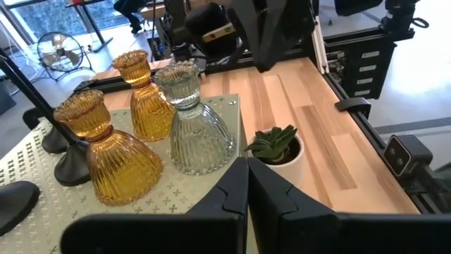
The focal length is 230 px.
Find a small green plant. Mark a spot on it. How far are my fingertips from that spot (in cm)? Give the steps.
Where the fingertips would meet: at (248, 169), depth: about 11.0 cm
Small green plant: at (270, 148), depth: about 31.7 cm
Forward = object depth - fingertip depth = 31.7 - 11.0 = 20.7 cm
Right of the fingertips: about 5.0 cm
Down from the fingertips: about 0.8 cm
Straight-line distance = sqrt(forward^2 + right^2 + down^2) = sqrt(20.7^2 + 5.0^2 + 0.8^2) = 21.3 cm
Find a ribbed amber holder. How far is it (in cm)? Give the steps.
Location: (124, 164)
Edges: (83, 93), (139, 197)
Size in the image = sqrt((139 - 83)^2 + (197 - 93)^2) = 118 px
Actual size: about 10.7 cm
Distance from the camera = focal length * actual size / size in the image = 230 * 10.7 / 118 = 20.9 cm
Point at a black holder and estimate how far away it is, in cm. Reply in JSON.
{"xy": [19, 193], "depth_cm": 23.5}
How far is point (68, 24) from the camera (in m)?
4.41
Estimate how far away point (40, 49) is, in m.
3.72
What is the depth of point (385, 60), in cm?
68.1
